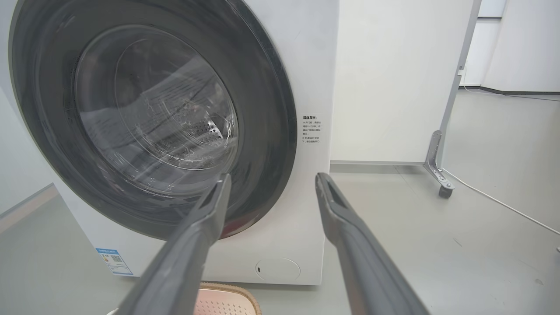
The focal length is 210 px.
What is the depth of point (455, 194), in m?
0.925
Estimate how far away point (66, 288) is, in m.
0.611
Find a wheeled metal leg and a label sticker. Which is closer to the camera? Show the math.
Wheeled metal leg: at (446, 189), depth ≈ 88.7 cm
Label sticker: at (312, 125), depth ≈ 36.6 cm
Comparison: 36.6 < 88.7
Closer to the camera: label sticker
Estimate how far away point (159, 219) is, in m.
0.450
